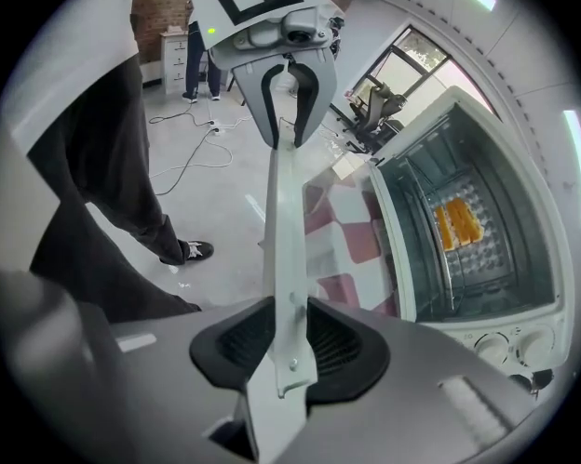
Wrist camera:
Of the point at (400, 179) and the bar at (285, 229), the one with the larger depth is the point at (400, 179).
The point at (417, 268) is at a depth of 0.19 m.
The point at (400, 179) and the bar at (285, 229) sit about 0.28 m from each other.
